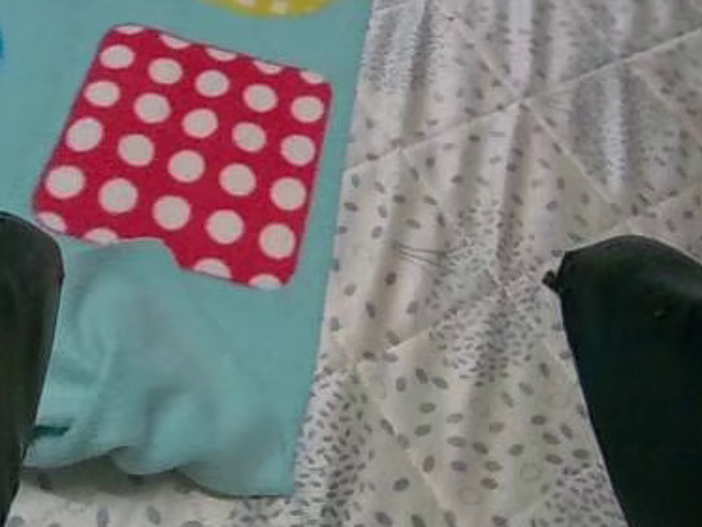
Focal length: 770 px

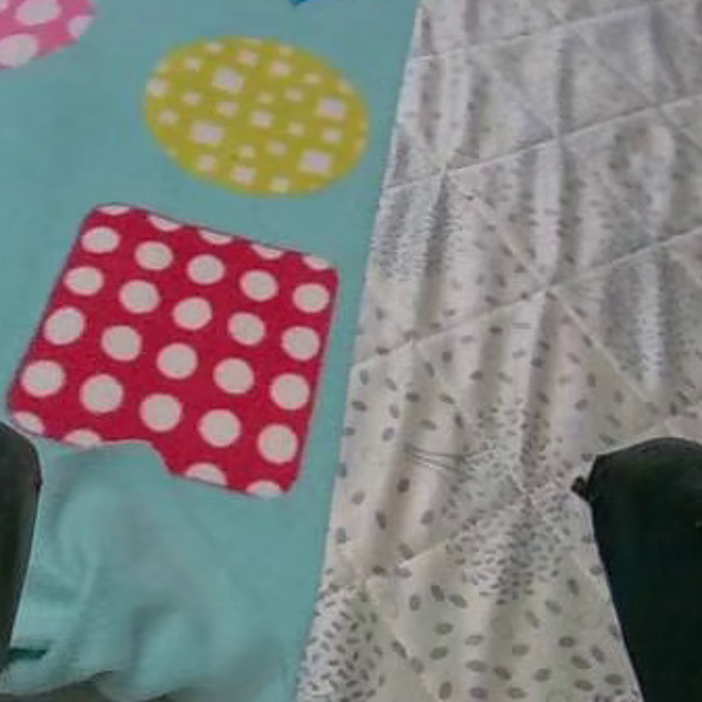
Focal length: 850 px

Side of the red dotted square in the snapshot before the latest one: left.
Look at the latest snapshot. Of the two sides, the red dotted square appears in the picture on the left.
